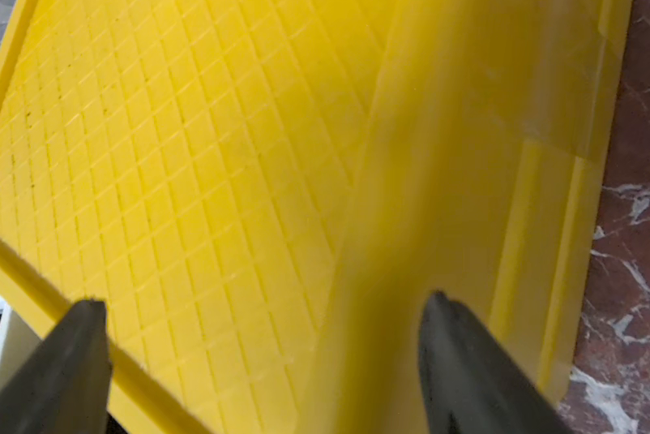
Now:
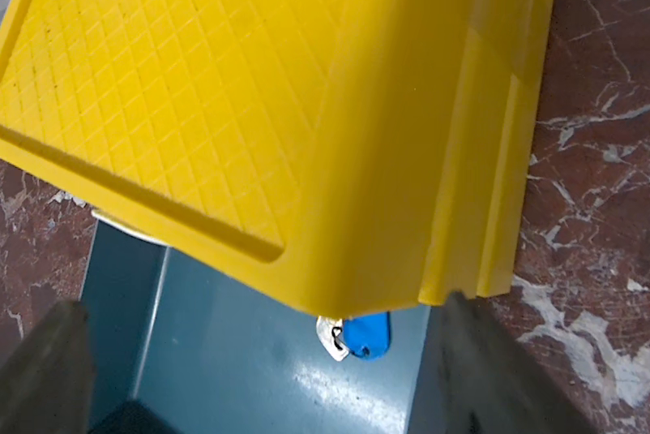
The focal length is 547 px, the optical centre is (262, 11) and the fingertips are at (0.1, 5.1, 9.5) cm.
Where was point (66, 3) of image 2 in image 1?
[46, 83]
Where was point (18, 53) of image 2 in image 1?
out of view
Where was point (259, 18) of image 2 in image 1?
[254, 149]
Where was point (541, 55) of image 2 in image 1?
[610, 113]
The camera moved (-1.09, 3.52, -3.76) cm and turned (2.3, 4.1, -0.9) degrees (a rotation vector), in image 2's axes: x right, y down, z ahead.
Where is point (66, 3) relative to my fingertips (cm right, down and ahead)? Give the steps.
Same point in image 1: (46, 83)
Lens distortion: small
Corrected for the turn = (46, 83) rotated by (-2.3, -4.1, 0.9) degrees = (-3, 104)
Parallax in y = 104 - 3 = 101 px
Pixels from centre = 104 - 11 = 93 px
Depth = (focal length * move down - pixels from centre * move ahead) / parallax = (547 * 3.52 - 93 * (-3.76)) / 101 = (1925.44 - (-349.68)) / 101 = 2275.12 / 101 = 22.5 cm
Right of the camera = (x - centre x) * depth / focal length = (66 - 262) * 22.5 / 547 = -8.1 cm
Down from the camera = (y - centre y) * depth / focal length = (3 - 11) * 22.5 / 547 = -0.3 cm
Offset = (right, down, depth) - fingertips = (-8.1, -0.3, 22.5) - (0.1, 5.1, 9.5) = (-8.2, -5.4, 13.0) cm
If I closed now, would that point be between the fingertips? no
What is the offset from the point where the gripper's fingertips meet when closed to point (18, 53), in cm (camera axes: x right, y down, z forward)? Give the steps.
Same point in image 1: out of view, so can't triangulate
Depth ≈ 23.8 cm
Right of the camera = (x - centre x) * depth / focal length = (18 - 262) * 23.8 / 547 = -10.6 cm
Down from the camera = (y - centre y) * depth / focal length = (53 - 11) * 23.8 / 547 = 1.8 cm
Offset = (right, down, depth) - fingertips = (-10.6, 1.8, 23.8) - (0.1, 5.1, 9.5) = (-10.7, -3.3, 14.3) cm
If I closed now, would that point be between the fingertips? no
